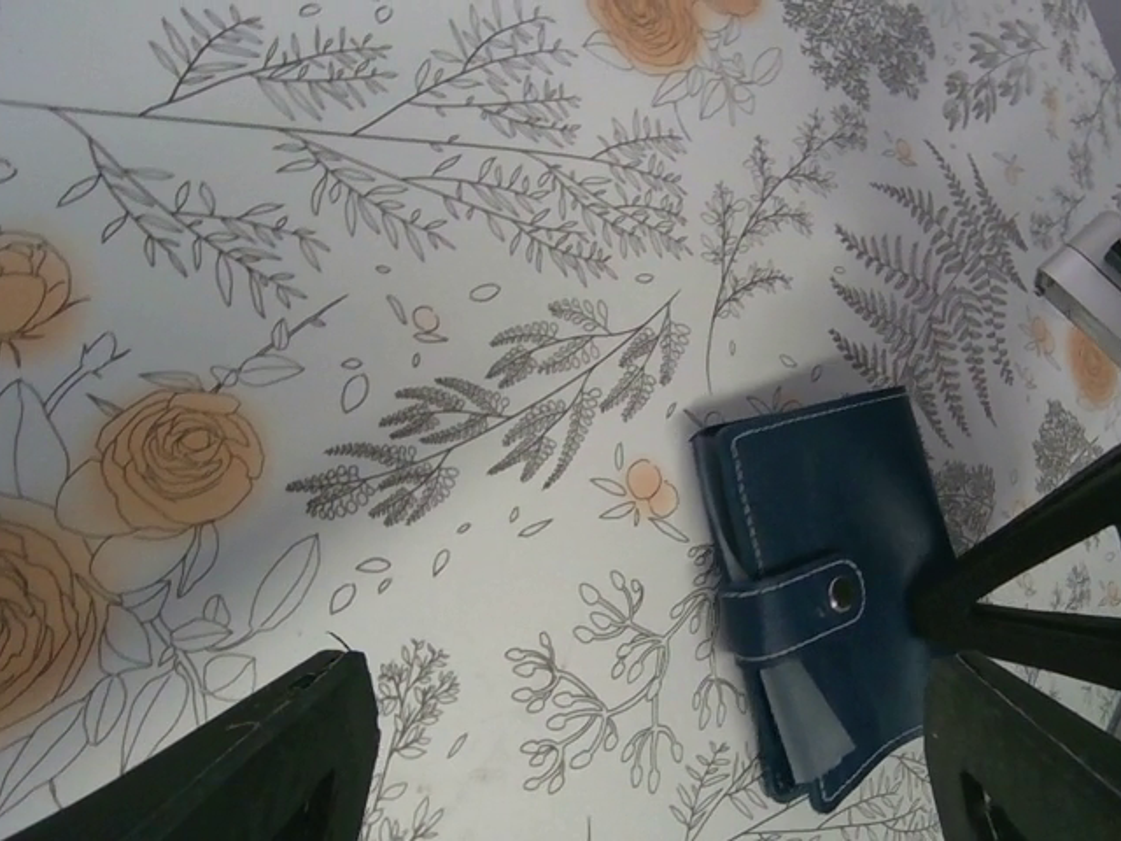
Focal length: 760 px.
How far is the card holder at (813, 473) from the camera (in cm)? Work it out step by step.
Real span ≈ 10.2 cm
Opposite edges: (798, 411), (875, 764)
Span in the image = √((875 − 798)² + (764 − 411)²) = 361 px
Depth = focal length × real span ÷ span in the image = 760 × 10.2 ÷ 361 = 21.5 cm
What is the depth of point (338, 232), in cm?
16.3
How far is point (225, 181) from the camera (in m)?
0.152
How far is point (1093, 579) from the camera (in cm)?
31.3
